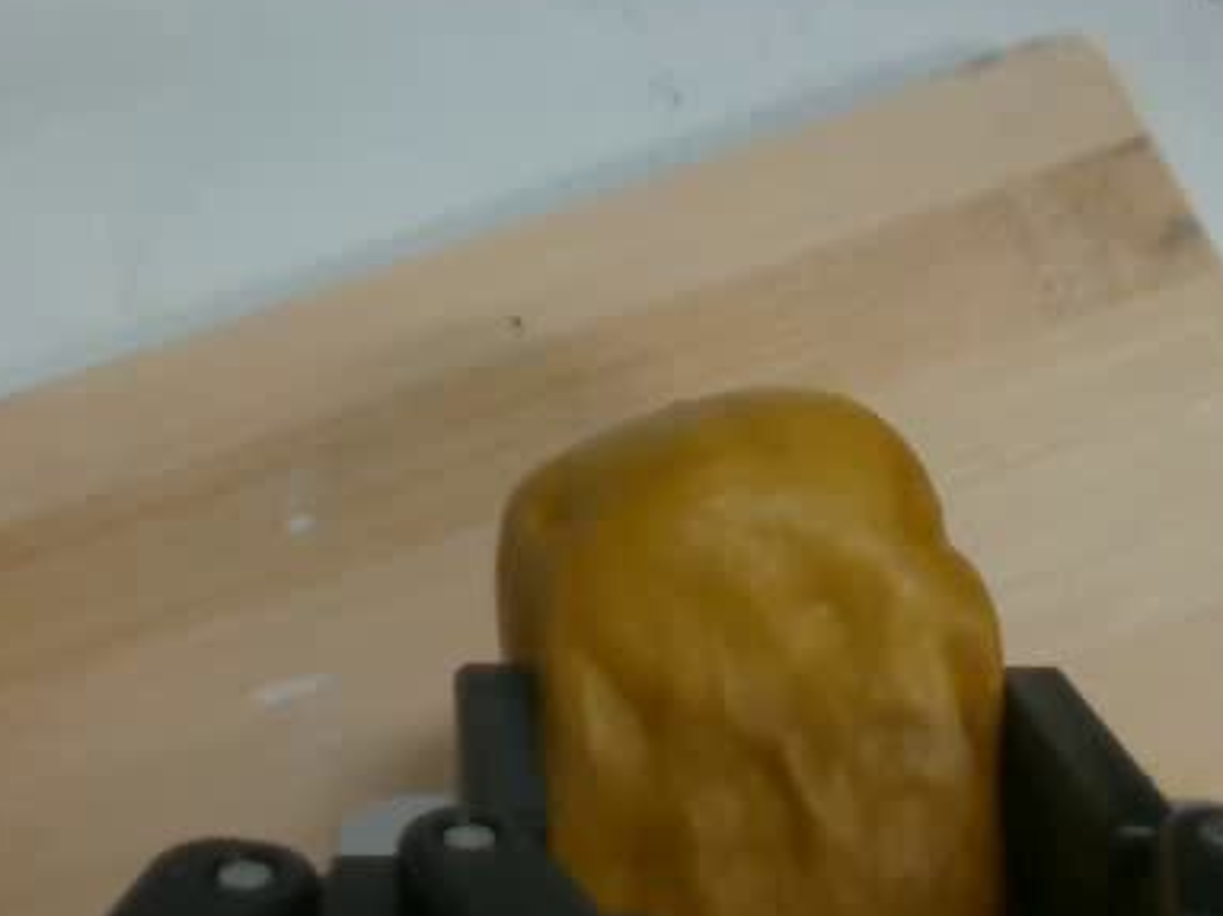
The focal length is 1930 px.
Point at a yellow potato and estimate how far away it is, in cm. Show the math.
Position in the image: (764, 710)
Edges: (548, 767), (1001, 710)
Apparent size = √((1001 - 548)² + (767 - 710)²) = 457 px
True size ≈ 4.0 cm
Distance = focal length · true size / apparent size = 1930 · 4.0 / 457 = 16.9 cm
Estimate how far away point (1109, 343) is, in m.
0.296
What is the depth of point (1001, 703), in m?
0.170
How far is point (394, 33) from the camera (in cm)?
32.6
